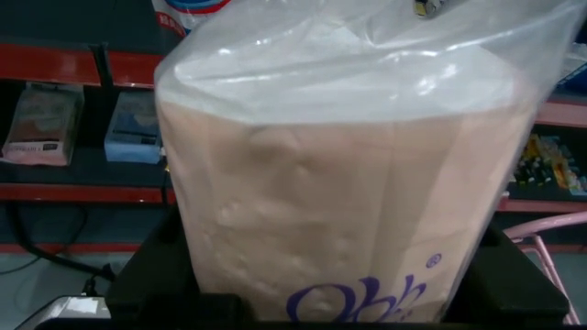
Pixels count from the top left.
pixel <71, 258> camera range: 968 mm.
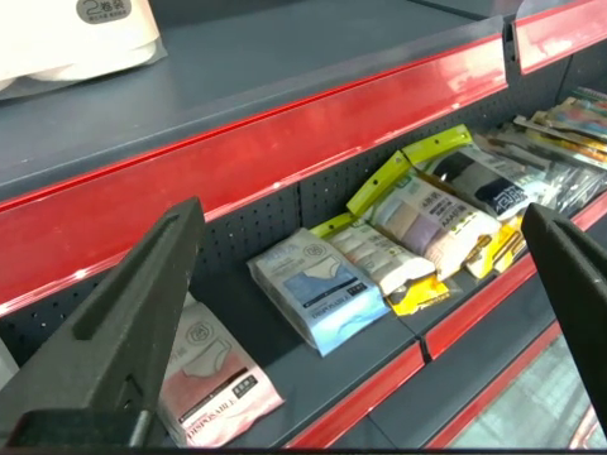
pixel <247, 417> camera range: 503 mm.
